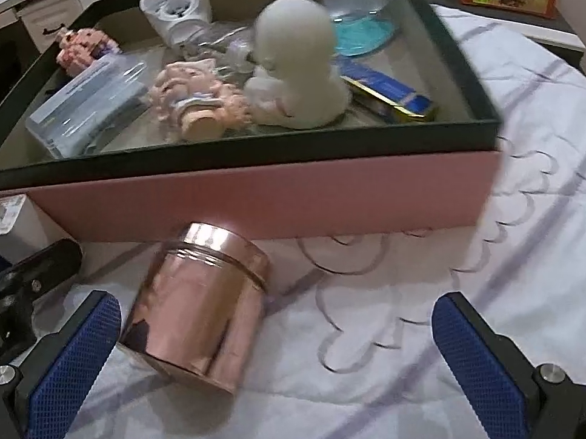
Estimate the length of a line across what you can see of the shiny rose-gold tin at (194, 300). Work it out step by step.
Real size: about 4.4 cm
Edges: (143, 283), (260, 323)
Size in pixels = sqrt((260 - 143)^2 + (323 - 283)^2) = 124 px
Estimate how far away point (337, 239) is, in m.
0.159
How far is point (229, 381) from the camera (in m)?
0.110
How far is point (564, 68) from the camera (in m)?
0.208
